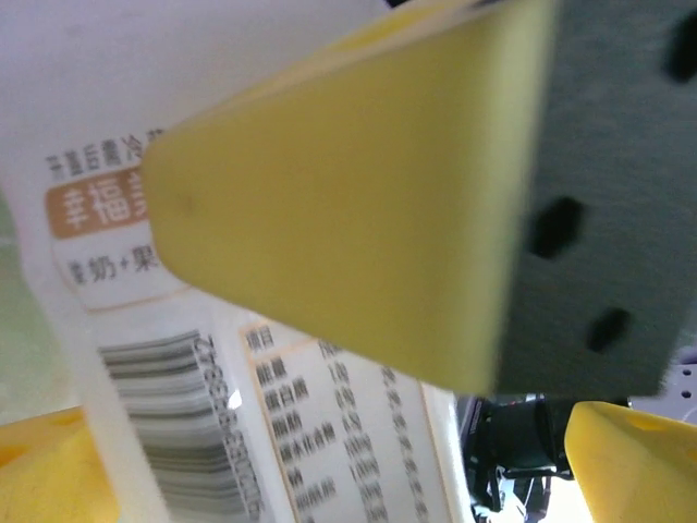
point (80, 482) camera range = 7.1 cm
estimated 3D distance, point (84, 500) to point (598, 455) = 9.3 cm
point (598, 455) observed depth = 7.9 cm
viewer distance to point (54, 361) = 22.2 cm
